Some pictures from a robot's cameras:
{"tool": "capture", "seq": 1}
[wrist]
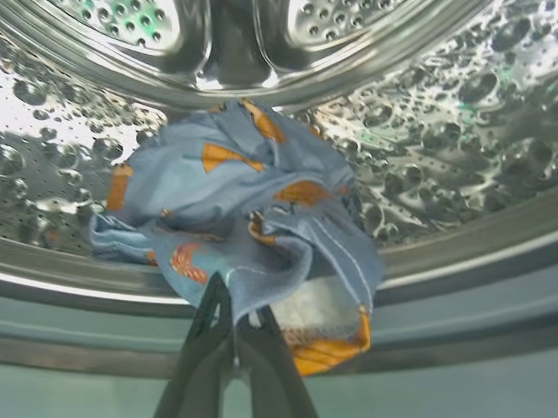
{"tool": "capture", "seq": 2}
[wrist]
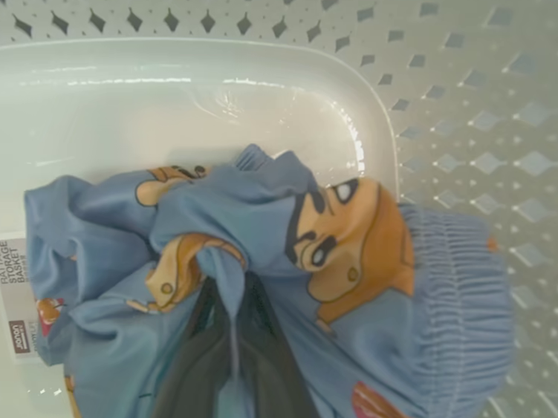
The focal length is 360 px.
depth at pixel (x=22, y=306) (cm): 13.2
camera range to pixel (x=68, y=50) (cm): 12.4
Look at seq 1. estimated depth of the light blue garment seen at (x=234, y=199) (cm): 18.2
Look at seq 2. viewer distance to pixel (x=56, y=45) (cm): 12.2
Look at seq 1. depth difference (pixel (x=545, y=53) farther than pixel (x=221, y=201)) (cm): 6.7
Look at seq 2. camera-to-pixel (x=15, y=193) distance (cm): 12.4
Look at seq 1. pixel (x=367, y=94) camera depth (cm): 33.4
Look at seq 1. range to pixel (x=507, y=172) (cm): 24.2
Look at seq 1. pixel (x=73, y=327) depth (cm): 12.8
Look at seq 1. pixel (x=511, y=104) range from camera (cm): 25.6
